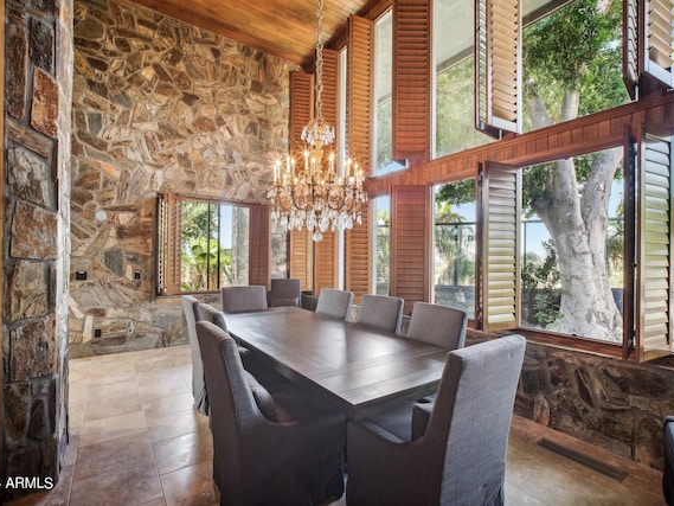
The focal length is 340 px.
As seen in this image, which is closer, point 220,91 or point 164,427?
point 164,427

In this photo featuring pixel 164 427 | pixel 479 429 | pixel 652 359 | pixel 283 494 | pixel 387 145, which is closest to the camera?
pixel 479 429

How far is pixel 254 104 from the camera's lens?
5.45 m

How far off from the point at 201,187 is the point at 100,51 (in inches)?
78.1

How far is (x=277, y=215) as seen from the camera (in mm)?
3074

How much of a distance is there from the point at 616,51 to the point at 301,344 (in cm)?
335

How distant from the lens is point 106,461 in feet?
7.35

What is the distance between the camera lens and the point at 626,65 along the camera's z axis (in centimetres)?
211

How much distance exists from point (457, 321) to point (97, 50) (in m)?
5.26

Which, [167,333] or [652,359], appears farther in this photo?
[167,333]

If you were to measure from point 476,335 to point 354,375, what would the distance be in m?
1.92

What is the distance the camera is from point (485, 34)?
288 cm

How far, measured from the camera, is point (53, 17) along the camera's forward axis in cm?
205

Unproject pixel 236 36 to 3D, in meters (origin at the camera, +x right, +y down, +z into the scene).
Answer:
(-1.50, -3.24, 5.20)

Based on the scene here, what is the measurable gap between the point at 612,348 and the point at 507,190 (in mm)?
1493

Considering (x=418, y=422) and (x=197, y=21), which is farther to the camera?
(x=197, y=21)

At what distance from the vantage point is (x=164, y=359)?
4.30 metres

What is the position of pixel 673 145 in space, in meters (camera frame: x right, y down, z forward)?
(2.27, -0.72, 2.25)

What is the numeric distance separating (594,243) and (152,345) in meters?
5.32

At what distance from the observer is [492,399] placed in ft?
4.56

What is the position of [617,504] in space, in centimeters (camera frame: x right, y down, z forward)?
(151, 135, 180)

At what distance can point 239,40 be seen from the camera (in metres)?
5.30

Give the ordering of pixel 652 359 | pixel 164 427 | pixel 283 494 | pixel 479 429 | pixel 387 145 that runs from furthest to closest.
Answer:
pixel 387 145 > pixel 164 427 > pixel 652 359 > pixel 283 494 > pixel 479 429
